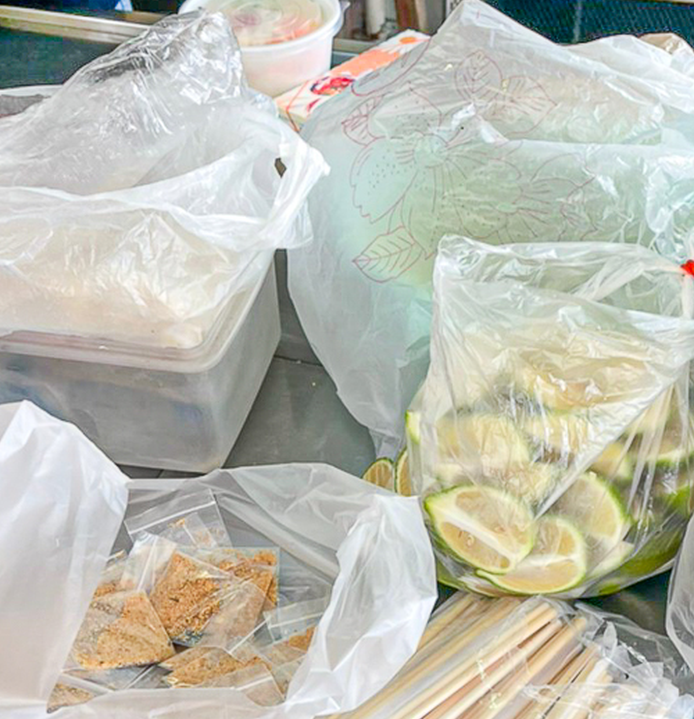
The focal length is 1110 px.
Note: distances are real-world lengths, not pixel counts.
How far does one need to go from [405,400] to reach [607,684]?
26cm

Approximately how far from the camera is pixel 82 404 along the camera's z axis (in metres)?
0.82

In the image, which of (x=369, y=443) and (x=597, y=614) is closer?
(x=597, y=614)

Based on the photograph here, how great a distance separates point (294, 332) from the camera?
96cm

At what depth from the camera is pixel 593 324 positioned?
66cm

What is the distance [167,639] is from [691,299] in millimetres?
386

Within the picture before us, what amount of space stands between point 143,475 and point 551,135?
41cm

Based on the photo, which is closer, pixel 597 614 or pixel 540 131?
pixel 597 614

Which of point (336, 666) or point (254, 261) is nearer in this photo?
point (336, 666)

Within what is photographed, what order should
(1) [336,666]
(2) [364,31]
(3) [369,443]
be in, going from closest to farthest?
(1) [336,666] < (3) [369,443] < (2) [364,31]

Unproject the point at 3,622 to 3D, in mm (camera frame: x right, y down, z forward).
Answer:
(-195, 149, 642)

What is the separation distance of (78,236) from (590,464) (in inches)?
14.7

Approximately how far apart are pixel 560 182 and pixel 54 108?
400 mm

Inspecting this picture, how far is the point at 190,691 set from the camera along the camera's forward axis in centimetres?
59

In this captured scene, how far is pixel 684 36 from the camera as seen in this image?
2.37 m

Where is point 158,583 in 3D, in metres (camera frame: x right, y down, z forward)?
(-0.12, 0.15, 0.73)

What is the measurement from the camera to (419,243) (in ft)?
2.73

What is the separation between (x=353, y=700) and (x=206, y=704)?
0.08m

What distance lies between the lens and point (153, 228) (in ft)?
2.48

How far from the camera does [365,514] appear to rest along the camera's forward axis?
0.66 meters

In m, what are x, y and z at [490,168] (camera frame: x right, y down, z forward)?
(0.11, -0.15, 0.86)

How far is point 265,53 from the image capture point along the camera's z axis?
1.09 m

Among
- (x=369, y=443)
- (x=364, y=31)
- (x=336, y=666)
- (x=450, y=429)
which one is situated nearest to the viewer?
(x=336, y=666)
